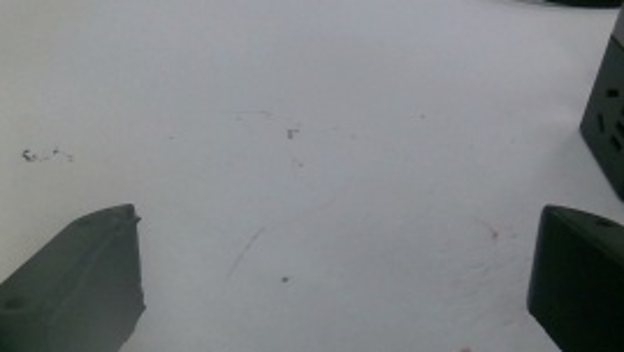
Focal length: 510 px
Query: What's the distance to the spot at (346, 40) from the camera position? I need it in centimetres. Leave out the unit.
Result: 31
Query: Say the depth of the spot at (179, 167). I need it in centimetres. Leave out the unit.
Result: 23
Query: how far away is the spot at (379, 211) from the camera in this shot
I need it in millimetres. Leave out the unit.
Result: 197
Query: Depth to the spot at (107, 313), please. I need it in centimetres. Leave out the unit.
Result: 8
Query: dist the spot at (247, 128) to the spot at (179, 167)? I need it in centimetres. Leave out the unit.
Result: 4
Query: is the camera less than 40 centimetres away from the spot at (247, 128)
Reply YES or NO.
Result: YES.
